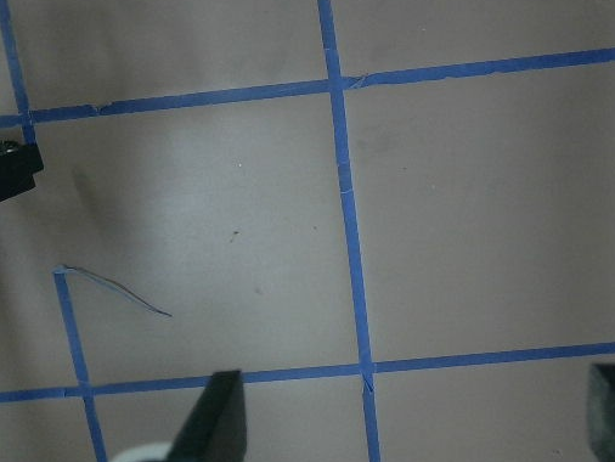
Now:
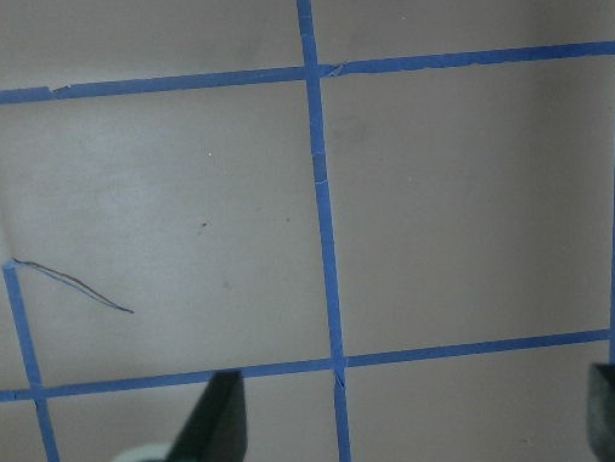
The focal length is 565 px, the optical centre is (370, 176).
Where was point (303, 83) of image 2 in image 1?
[327, 95]
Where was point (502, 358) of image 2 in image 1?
[532, 367]
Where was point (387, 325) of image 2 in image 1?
[414, 332]
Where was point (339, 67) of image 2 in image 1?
[362, 79]
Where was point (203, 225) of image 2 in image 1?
[235, 233]
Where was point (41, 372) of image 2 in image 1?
[89, 371]
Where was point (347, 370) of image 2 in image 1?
[375, 375]
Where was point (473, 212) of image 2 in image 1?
[498, 220]
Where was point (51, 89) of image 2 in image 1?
[94, 106]
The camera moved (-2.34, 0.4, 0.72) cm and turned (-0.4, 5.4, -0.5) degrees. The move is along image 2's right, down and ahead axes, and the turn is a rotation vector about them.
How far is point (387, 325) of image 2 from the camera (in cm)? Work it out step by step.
Same point in image 1: (414, 332)
Lens distortion: small
Without the rotation = (414, 332) rotated by (0.4, -5.4, 0.5) degrees = (359, 327)
Parallax in x = 359 − 387 = -28 px
Pixels from centre = 359 − 370 = -11 px
Depth = (focal length × move right − pixels from centre × move ahead) / parallax = (565 × (-2.34) − (-11) × 0.72) / (-28) = (-1322.1 − (-7.92)) / (-28) = -1314.18 / (-28) = 46.9 cm
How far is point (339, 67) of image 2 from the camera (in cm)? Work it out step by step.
Same point in image 1: (362, 79)
Lens distortion: small
Without the rotation = (362, 79) rotated by (0.4, -5.4, 0.5) degrees = (309, 74)
Parallax in x = 309 − 339 = -30 px
Pixels from centre = 309 − 370 = -61 px
Depth = (focal length × move right − pixels from centre × move ahead) / parallax = (565 × (-2.34) − (-61) × 0.72) / (-30) = (-1322.1 − (-43.92)) / (-30) = -1278.18 / (-30) = 42.6 cm
